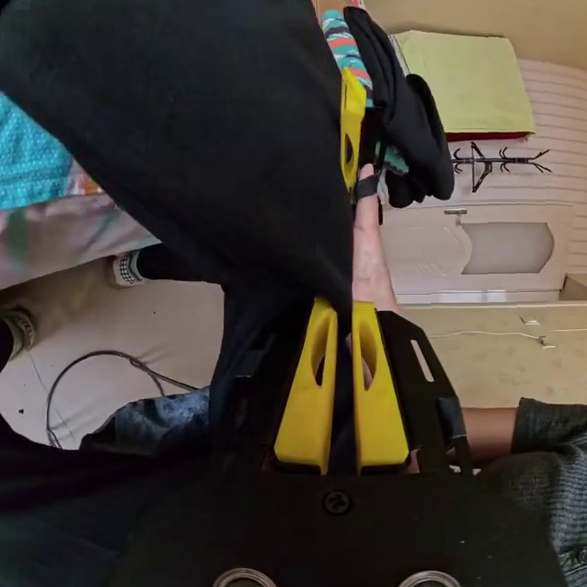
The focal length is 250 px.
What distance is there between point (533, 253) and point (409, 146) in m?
2.145

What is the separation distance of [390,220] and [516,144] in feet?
4.215

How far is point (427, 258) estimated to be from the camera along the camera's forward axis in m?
1.971

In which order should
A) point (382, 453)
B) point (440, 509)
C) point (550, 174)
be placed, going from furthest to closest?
point (550, 174), point (382, 453), point (440, 509)

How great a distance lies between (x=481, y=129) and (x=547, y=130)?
67.6 centimetres

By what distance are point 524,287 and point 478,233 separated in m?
0.749

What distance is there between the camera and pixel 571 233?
1.287m

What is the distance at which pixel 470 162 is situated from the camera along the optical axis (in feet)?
4.900

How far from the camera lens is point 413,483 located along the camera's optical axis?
43 mm

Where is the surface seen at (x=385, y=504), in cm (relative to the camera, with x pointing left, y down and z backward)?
(-1.7, 4.6, -4.0)

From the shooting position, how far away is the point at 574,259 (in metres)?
1.349

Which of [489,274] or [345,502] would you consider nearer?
[345,502]

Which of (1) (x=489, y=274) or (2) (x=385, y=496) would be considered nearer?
(2) (x=385, y=496)

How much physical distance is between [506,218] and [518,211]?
128mm

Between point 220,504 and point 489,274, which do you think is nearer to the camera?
point 220,504

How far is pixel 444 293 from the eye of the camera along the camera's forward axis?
2055 millimetres

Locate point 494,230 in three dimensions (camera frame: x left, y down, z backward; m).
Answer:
(-1.629, -0.556, -1.615)

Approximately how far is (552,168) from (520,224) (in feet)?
1.979

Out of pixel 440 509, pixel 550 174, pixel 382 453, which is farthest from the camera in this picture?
pixel 550 174

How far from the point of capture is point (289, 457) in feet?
0.199

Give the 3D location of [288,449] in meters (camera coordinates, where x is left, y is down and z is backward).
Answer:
(0.003, 0.043, -0.062)

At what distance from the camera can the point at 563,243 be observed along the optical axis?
135.8 centimetres

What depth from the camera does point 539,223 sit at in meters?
1.406
